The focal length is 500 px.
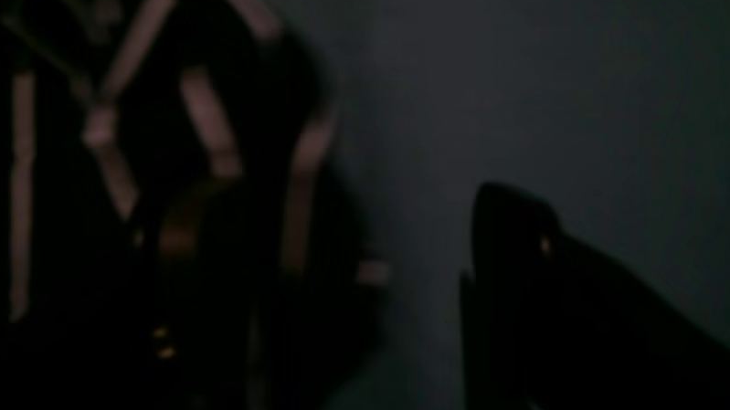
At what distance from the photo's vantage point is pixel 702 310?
12.7 centimetres

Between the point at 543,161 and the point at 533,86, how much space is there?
0.87 inches

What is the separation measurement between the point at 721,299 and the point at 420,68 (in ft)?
0.337

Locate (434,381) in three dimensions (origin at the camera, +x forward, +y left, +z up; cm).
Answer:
(13.1, -1.9, -4.7)

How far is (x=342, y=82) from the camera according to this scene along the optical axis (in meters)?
0.162

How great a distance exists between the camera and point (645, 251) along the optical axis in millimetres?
132

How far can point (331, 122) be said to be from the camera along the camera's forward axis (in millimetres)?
160

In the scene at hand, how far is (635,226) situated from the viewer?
5.28 inches

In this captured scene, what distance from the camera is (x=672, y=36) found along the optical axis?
0.459 ft

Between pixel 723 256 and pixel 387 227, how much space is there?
88mm

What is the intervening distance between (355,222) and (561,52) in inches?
3.01

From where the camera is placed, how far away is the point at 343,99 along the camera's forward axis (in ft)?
0.527

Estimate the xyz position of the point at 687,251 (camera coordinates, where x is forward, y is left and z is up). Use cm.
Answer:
(13.0, -8.4, -1.2)

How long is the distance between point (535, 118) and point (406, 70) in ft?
0.136

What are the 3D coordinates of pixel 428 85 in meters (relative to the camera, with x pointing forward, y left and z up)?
(0.155, -0.019, 0.036)

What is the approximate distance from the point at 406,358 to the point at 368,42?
0.097 meters

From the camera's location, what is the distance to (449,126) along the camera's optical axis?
151 mm

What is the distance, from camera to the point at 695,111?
135mm
